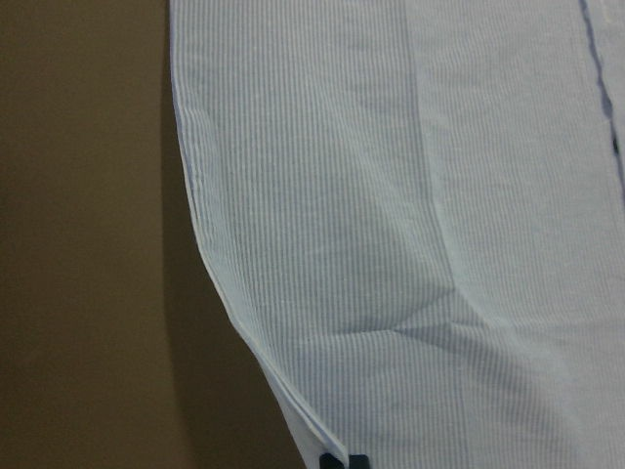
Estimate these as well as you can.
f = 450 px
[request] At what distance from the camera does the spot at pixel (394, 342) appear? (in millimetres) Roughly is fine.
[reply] 219 mm
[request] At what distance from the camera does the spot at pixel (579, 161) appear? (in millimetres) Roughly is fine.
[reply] 271 mm
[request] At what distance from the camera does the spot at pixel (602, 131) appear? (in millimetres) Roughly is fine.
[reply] 280 mm
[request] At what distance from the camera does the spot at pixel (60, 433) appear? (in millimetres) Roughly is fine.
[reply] 178 mm
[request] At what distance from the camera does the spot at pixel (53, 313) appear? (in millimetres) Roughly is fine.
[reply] 187 mm
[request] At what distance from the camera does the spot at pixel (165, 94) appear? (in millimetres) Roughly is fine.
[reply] 219 mm
